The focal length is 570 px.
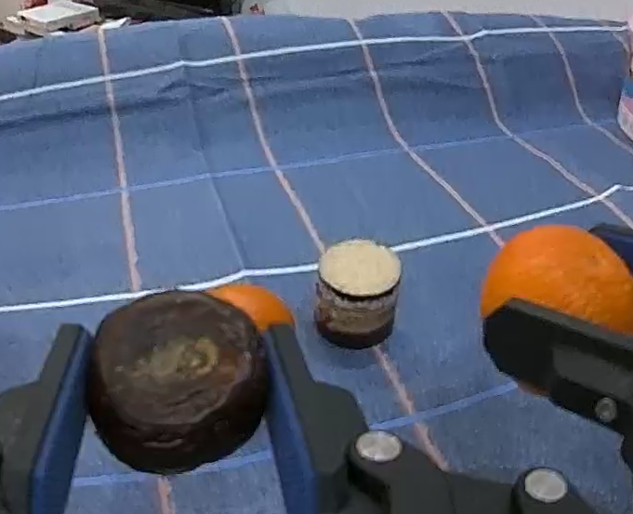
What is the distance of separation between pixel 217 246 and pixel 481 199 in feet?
0.498

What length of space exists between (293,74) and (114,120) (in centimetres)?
12.2

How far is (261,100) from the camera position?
359 mm

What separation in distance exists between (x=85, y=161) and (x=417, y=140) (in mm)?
213

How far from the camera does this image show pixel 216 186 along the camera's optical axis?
313 mm

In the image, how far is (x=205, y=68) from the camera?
352 millimetres

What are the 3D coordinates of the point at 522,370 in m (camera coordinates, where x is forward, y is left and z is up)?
(0.125, -0.049, -0.027)

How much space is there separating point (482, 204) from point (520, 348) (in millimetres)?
198

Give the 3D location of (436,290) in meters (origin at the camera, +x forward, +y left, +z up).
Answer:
(0.253, -0.055, -0.016)

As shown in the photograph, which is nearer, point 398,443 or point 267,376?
point 398,443

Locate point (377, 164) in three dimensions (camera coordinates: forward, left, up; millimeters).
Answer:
(344, -38, 55)

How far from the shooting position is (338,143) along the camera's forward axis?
0.356 meters

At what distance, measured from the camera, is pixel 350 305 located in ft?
0.694

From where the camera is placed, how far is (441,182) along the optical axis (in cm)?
32.9

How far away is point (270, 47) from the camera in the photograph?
366 mm

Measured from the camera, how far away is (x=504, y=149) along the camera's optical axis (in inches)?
14.50

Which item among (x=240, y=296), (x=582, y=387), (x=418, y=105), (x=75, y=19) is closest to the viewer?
(x=582, y=387)

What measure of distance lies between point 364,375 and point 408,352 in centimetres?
2.2

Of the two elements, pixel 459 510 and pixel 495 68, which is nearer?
pixel 459 510

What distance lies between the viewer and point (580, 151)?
0.372m

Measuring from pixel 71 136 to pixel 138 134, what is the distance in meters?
0.044

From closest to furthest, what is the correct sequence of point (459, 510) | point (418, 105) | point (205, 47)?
point (459, 510) < point (205, 47) < point (418, 105)

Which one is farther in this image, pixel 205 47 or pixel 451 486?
pixel 205 47
